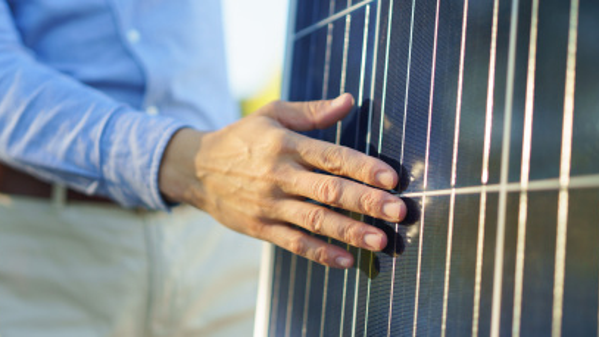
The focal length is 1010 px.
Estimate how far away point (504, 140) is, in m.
0.569
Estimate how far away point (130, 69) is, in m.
1.017
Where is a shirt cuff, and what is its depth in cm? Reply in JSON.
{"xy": [136, 158], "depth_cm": 82.4}
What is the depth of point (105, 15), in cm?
101.4
